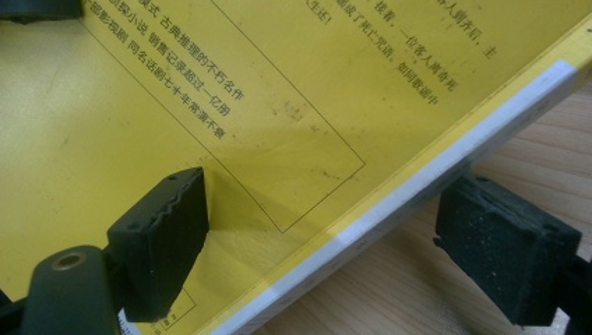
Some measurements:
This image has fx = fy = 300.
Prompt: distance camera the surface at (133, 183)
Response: roughly 109 millimetres

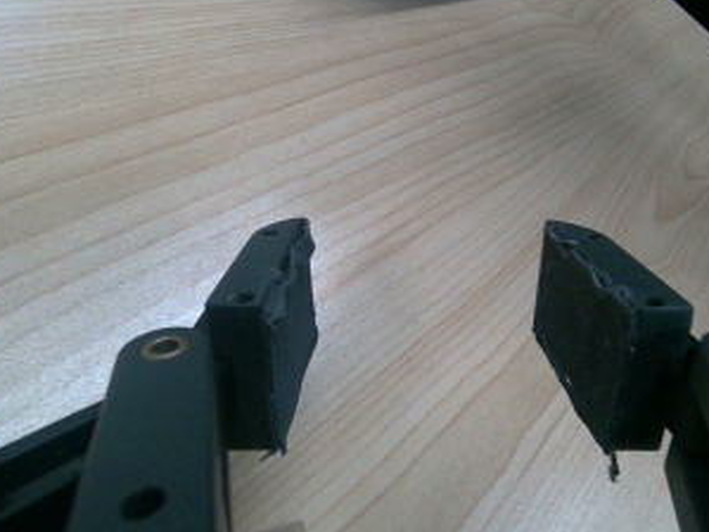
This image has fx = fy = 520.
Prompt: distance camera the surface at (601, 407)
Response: roughly 81 millimetres

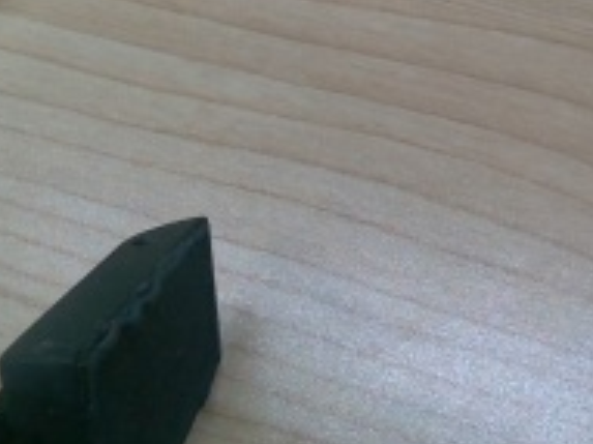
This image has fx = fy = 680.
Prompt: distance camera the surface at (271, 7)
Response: roughly 141 millimetres

